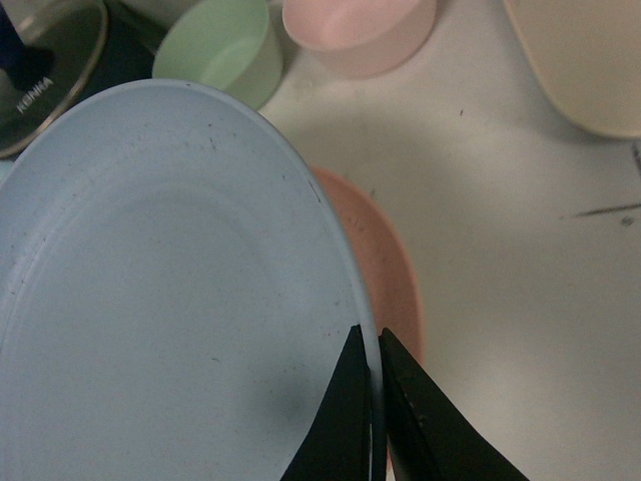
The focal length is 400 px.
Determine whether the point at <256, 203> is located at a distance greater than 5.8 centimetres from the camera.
yes

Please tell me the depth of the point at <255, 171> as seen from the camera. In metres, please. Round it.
0.13 metres

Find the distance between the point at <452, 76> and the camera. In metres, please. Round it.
0.27 metres

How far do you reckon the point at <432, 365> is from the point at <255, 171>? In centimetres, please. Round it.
14 centimetres

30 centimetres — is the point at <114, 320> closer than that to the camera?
yes

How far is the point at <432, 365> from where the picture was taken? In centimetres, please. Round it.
21 centimetres

